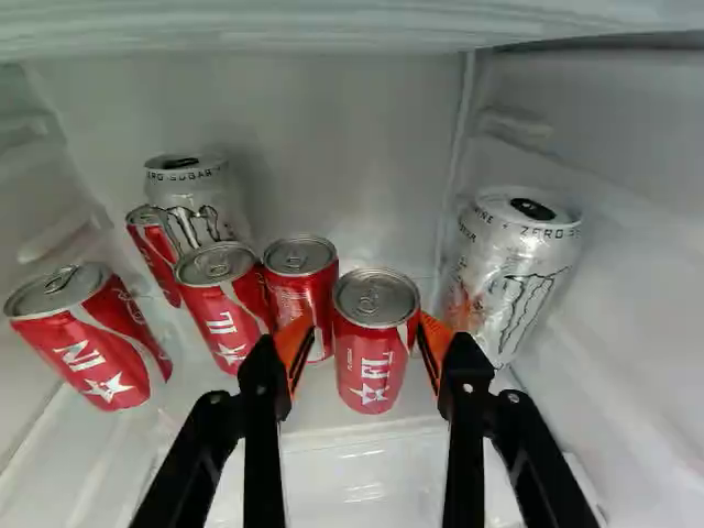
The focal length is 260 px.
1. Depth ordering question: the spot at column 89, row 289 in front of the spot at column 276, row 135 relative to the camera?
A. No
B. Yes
B
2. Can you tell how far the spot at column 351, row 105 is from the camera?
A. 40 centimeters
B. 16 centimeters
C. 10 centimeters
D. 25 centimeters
D
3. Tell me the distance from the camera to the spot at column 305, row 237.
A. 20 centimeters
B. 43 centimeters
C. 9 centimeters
A
